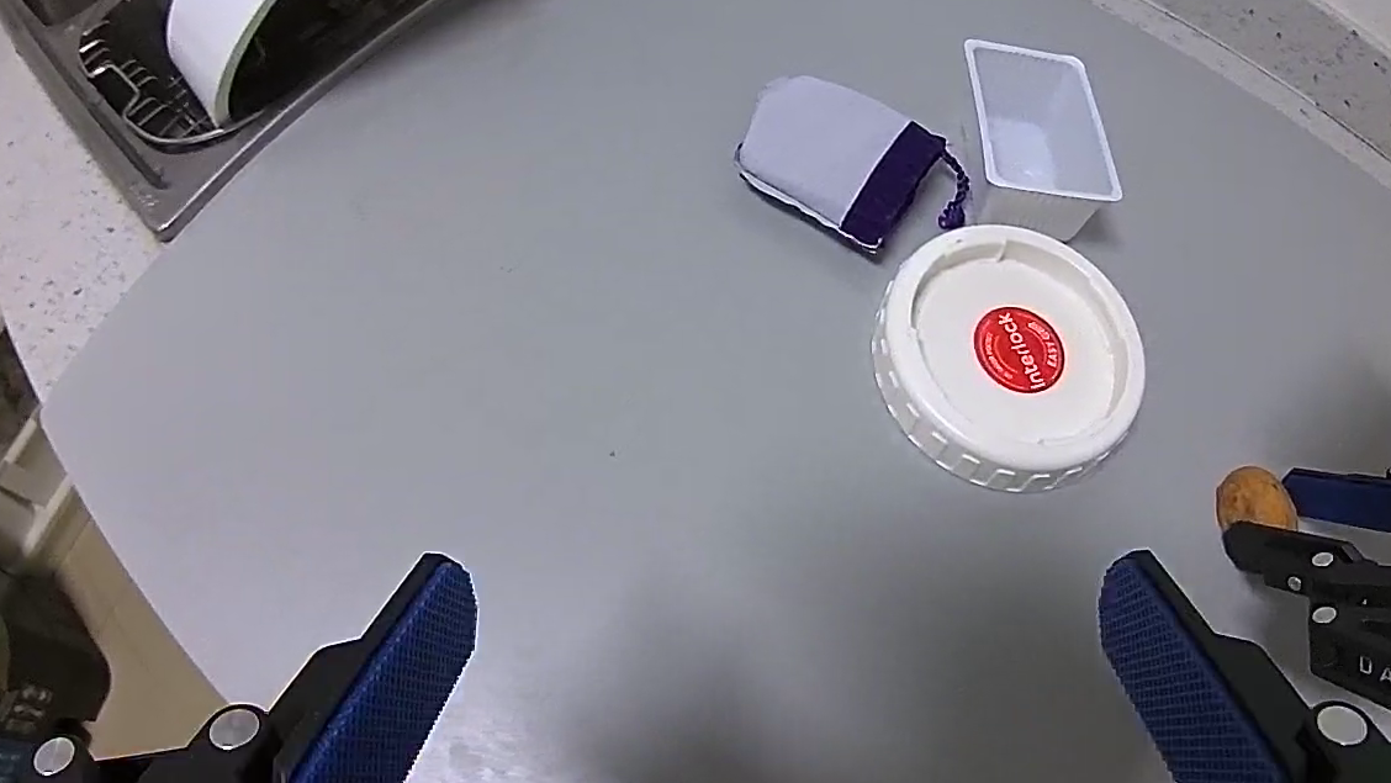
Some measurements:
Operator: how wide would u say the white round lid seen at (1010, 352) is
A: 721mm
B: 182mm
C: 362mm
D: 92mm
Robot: D
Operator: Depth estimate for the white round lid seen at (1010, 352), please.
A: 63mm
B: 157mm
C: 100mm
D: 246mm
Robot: D
